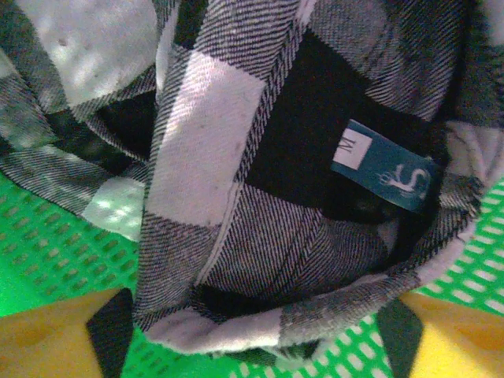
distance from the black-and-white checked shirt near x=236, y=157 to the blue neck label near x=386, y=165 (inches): 1.7
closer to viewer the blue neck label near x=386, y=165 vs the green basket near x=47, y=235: blue neck label
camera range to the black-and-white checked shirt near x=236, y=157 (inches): 2.9
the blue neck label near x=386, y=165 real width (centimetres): 1.5
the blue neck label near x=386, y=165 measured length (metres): 0.029
